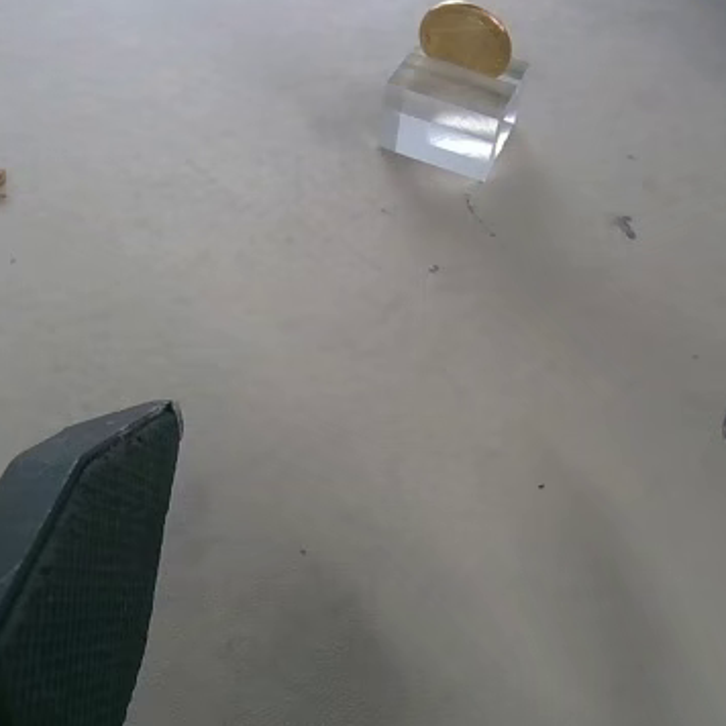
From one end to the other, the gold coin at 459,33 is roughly 0.9 inches.
